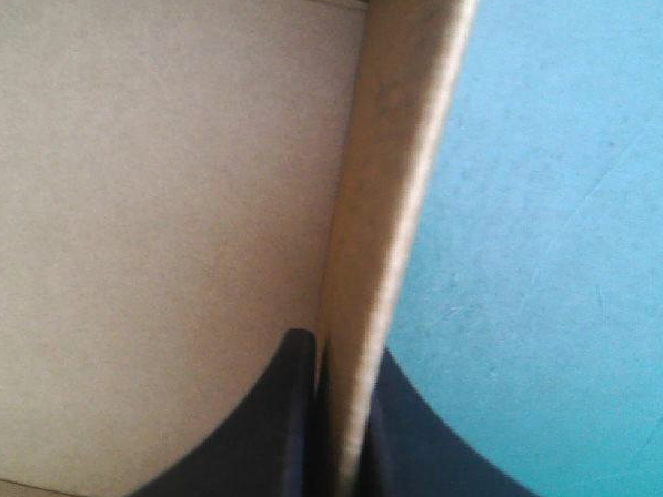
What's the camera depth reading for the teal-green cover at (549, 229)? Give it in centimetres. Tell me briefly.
19.1 centimetres or so.
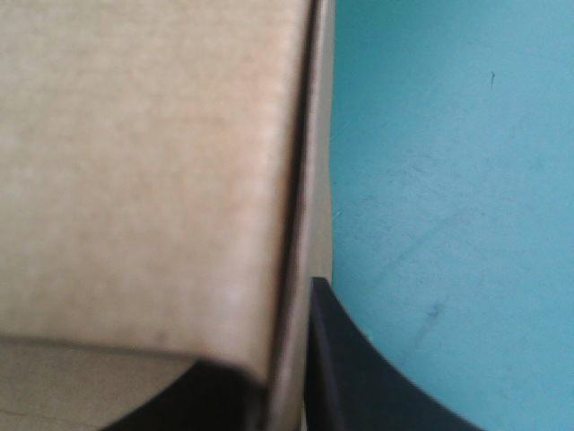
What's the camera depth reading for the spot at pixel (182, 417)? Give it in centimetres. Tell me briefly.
6.1 centimetres or so.
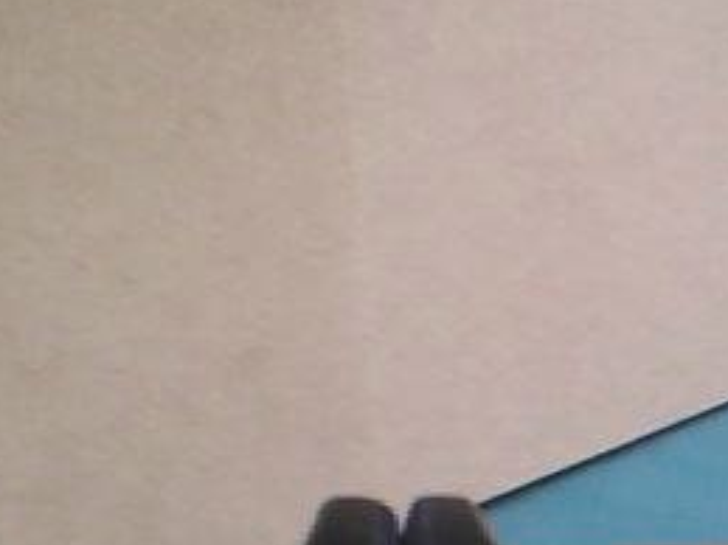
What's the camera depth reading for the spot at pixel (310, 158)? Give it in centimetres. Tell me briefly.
24.1 centimetres or so.
